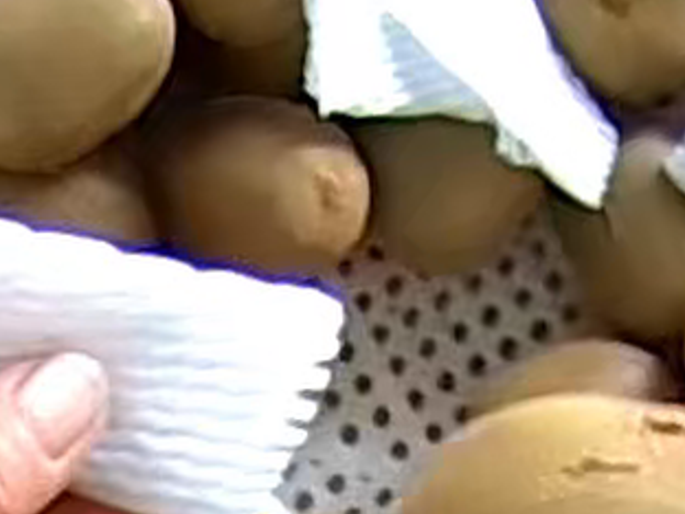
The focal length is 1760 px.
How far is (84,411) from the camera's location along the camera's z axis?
0.277 meters

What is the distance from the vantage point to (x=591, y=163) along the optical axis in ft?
1.558

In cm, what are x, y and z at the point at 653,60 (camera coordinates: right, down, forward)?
(7.9, -5.1, 48.1)

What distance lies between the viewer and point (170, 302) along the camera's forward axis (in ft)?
0.928

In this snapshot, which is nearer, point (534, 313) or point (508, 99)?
point (508, 99)

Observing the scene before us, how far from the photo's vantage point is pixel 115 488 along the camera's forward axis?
0.291 m

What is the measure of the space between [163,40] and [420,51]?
0.067 m

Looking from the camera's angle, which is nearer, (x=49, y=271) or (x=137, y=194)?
(x=49, y=271)

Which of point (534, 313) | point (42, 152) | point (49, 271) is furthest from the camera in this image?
point (534, 313)

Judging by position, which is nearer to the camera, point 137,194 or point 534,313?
point 137,194

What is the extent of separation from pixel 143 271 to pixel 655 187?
0.766 ft

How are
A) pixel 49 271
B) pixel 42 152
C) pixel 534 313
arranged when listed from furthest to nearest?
1. pixel 534 313
2. pixel 42 152
3. pixel 49 271

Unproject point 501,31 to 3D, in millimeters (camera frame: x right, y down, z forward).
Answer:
(40, -58, 471)

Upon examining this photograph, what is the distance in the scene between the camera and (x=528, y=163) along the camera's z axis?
0.467 meters

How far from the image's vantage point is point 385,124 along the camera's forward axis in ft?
1.520

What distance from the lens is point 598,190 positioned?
0.474 metres

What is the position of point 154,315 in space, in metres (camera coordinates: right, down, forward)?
(-0.030, 0.009, 0.283)

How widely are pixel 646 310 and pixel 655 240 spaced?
0.019 meters

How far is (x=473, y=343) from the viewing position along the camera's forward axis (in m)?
0.518

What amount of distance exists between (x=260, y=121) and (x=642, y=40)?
4.09 inches

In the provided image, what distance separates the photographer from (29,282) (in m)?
0.275

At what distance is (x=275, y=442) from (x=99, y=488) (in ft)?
0.099
